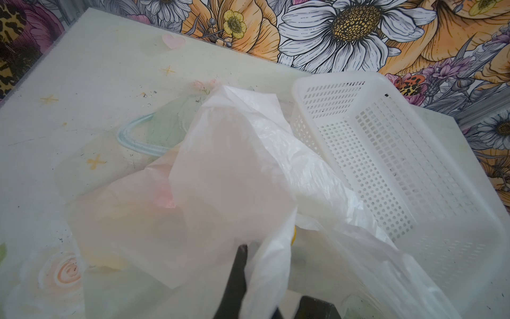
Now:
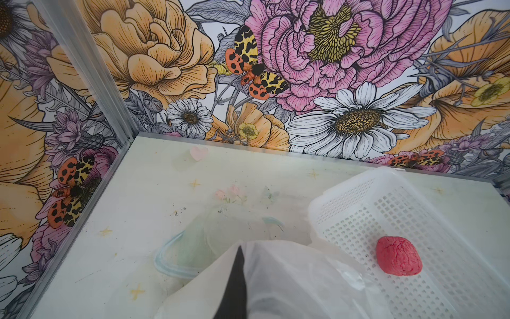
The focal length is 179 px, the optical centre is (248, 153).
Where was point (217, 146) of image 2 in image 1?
[196, 39]
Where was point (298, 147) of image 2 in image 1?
[288, 57]
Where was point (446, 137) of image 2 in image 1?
[432, 57]
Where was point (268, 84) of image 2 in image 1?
out of view
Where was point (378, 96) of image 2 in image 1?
out of view
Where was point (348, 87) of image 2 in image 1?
out of view
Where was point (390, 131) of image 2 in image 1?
[384, 42]
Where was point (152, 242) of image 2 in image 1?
[114, 118]
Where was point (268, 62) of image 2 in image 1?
out of view
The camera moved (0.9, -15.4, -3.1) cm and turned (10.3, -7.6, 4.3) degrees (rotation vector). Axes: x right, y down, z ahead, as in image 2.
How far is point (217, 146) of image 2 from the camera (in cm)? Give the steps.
Match in image 1: (196, 39)
Lens distortion: small, but non-square pixels can throw off triangulation
Depth ≈ 54.4 cm
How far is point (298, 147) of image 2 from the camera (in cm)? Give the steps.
Match in image 1: (288, 57)
Lens distortion: small, but non-square pixels can throw off triangulation
Depth ≈ 55.8 cm
